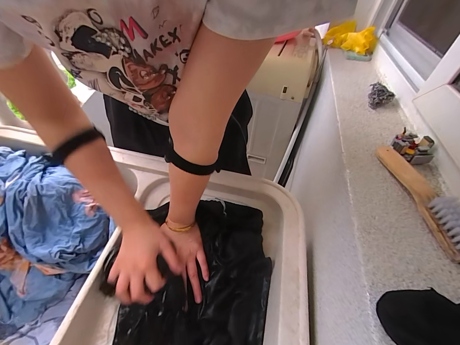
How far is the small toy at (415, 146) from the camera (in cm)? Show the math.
Endpoints: (398, 134), (429, 162)
Physical span ≈ 7.2 cm
Span in the image = √((429 - 398)² + (162 - 134)²) = 42 px
Focal length ≈ 220 px
Depth = focal length × physical span / span in the image = 220 × 7.2 / 42 = 37.7 cm
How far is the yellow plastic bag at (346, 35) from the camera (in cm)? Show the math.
Endpoints: (327, 31), (376, 44)
Physical span ≈ 17.0 cm
Span in the image = √((376 - 327)² + (44 - 31)²) = 51 px
Depth = focal length × physical span / span in the image = 220 × 17.0 / 51 = 73.3 cm
